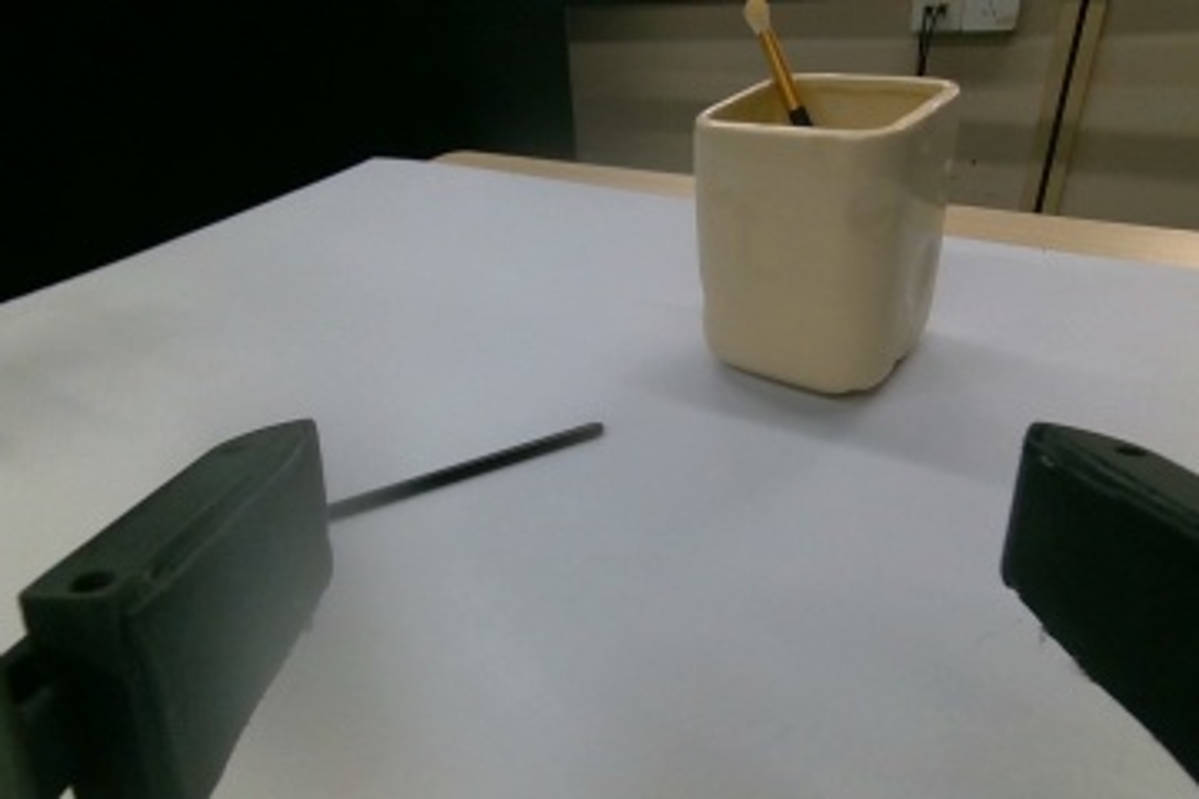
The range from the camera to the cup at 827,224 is 10.1 in.
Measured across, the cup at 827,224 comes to 3.8 in.
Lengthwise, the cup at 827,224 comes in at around 5.3 in.
